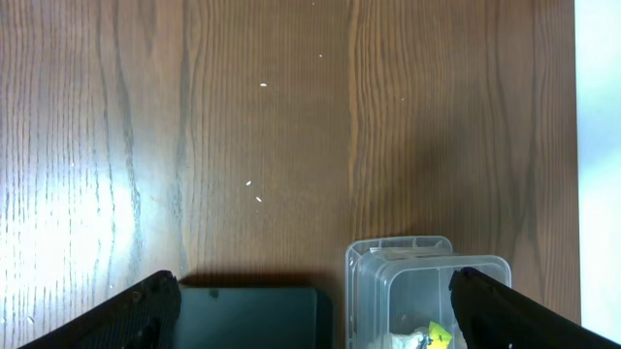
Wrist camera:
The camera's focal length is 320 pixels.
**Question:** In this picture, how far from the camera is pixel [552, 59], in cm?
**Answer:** Approx. 46.1 centimeters.

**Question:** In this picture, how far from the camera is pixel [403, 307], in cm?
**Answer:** Approx. 39.5 centimeters.

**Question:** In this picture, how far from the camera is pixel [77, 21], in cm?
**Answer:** Approx. 32.9 centimeters.

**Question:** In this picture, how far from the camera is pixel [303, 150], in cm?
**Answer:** Approx. 37.7 centimeters.

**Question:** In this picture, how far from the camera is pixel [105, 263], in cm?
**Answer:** Approx. 32.7 centimeters.

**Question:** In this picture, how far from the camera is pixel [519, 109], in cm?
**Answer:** Approx. 44.6 centimeters.

